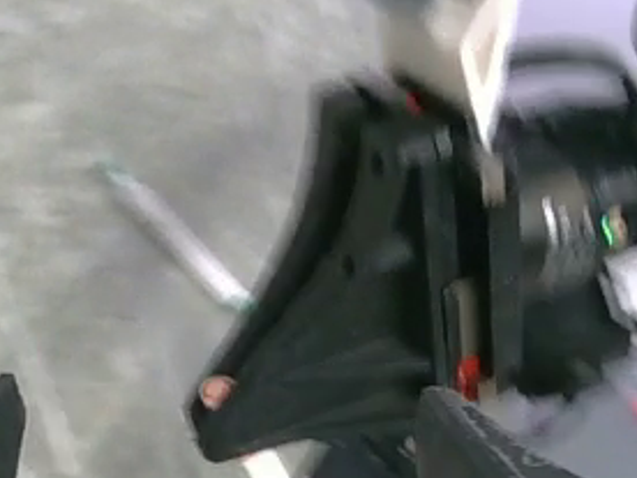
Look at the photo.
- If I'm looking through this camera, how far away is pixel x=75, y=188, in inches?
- 18.5 in
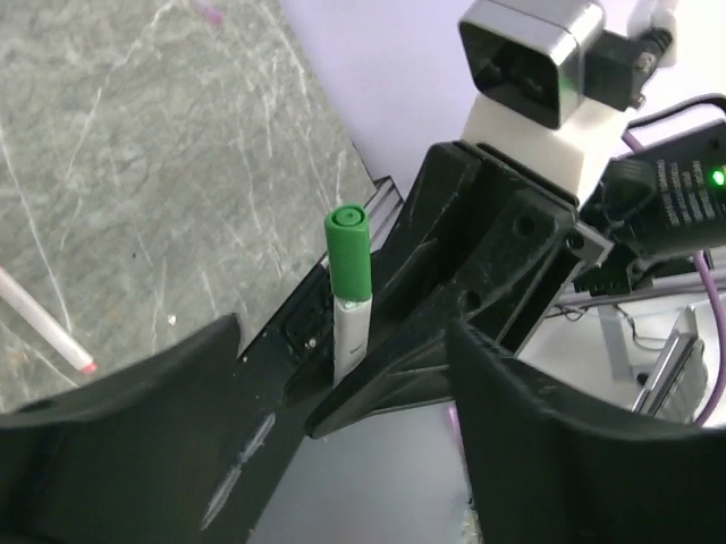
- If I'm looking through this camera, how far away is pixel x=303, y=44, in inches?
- 26.1 in
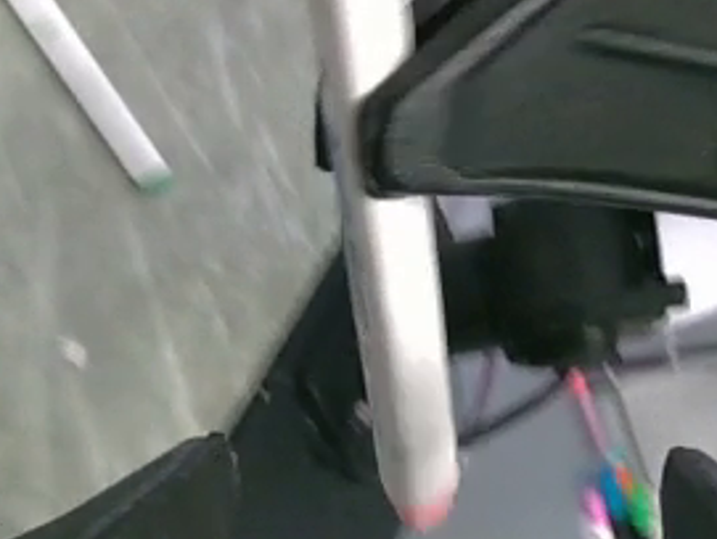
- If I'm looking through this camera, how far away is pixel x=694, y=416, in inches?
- 39.7 in
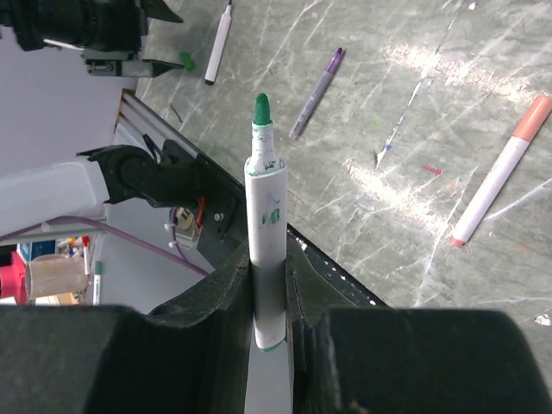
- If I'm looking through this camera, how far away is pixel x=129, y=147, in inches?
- 16.1 in
